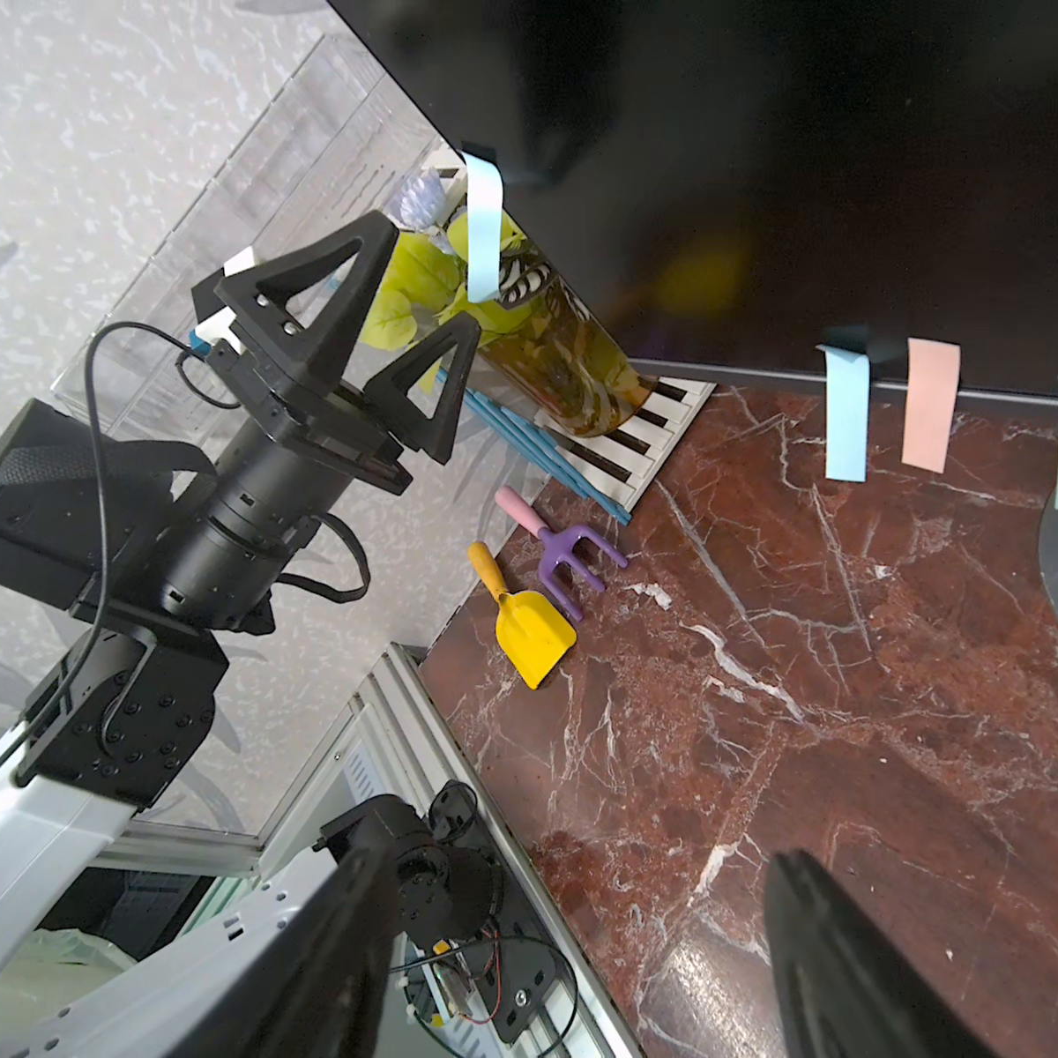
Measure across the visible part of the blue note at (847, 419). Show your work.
Real size: about 6.4 cm
Edge pixels: (845, 350), (850, 481)
Size in pixels = sqrt((850 - 845)^2 + (481 - 350)^2) = 131 px
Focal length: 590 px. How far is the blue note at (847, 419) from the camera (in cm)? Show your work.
Distance from the camera = focal length * real size / size in pixels = 590 * 6.4 / 131 = 28.8 cm
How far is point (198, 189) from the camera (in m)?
0.481
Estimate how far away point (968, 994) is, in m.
0.316
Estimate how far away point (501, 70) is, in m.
0.232
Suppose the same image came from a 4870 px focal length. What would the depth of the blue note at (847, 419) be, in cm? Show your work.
Distance from the camera = focal length * real size / size in pixels = 4870 * 6.4 / 131 = 237.9 cm
